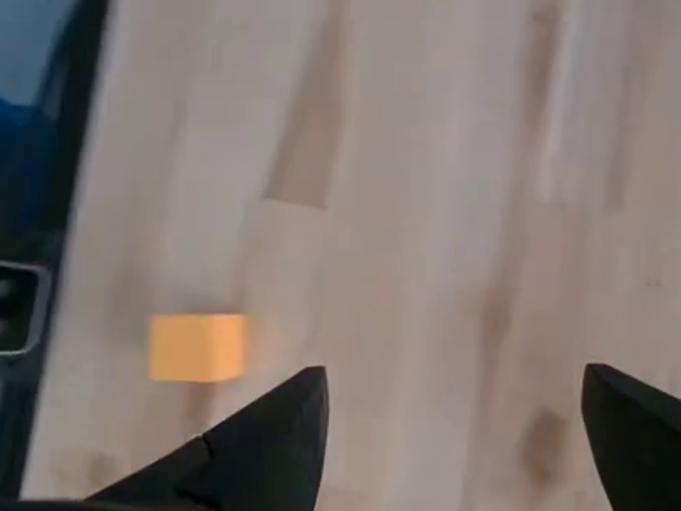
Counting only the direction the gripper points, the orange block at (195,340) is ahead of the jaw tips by 11.5 centimeters.
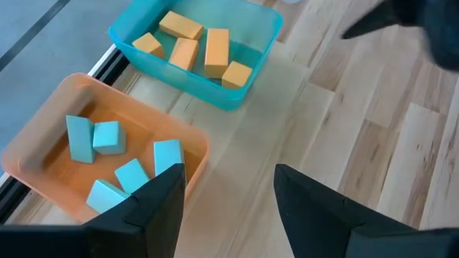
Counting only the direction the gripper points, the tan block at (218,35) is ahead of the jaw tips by 26.8 centimeters.
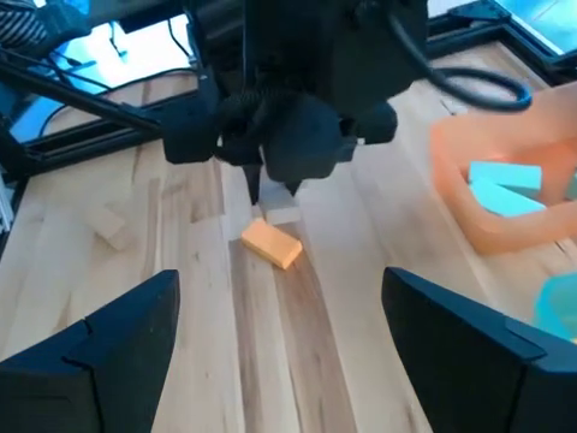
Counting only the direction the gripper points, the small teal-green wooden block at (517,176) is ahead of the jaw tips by 26.8 centimeters.
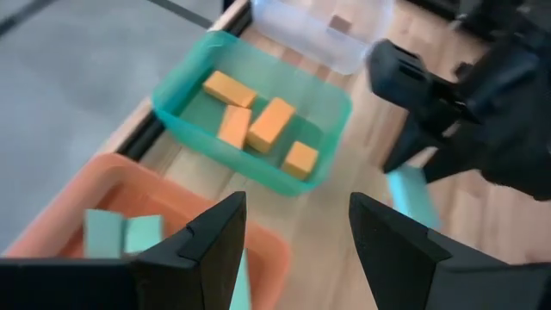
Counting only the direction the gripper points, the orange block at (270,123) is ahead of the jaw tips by 21.6 centimeters.
